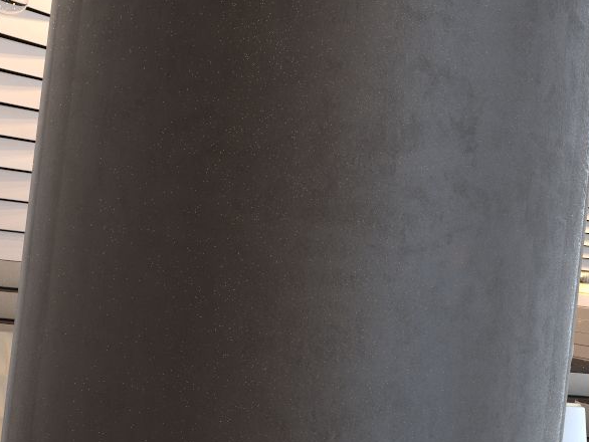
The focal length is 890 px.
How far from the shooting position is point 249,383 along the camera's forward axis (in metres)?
0.44

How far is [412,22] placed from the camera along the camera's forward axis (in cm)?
45

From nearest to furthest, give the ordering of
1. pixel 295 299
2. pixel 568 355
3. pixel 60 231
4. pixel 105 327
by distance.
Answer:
pixel 295 299, pixel 105 327, pixel 60 231, pixel 568 355

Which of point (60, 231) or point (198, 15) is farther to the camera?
point (60, 231)

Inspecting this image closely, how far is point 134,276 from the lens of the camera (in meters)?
0.46

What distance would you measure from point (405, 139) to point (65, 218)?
0.19 metres

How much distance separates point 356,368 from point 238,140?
0.42 ft

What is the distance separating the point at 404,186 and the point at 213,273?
106mm

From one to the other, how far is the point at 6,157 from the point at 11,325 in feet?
3.23

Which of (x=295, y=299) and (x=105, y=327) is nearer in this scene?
(x=295, y=299)

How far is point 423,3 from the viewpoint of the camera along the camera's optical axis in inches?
17.8

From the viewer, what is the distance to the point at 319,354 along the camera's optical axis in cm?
44

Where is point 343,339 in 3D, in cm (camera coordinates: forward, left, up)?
(44, -2, -6)

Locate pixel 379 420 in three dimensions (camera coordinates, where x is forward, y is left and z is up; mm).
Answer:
(444, -43, -101)

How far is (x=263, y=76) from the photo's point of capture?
1.48 ft

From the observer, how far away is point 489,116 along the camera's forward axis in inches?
18.4

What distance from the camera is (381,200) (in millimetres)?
446

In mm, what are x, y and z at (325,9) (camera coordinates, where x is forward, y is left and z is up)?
(448, -16, 106)

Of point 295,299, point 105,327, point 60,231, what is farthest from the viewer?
point 60,231

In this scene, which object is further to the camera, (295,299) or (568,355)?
(568,355)

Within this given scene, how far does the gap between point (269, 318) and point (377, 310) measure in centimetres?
5

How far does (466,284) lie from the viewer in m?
0.46

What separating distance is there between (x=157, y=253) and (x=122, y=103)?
84 millimetres
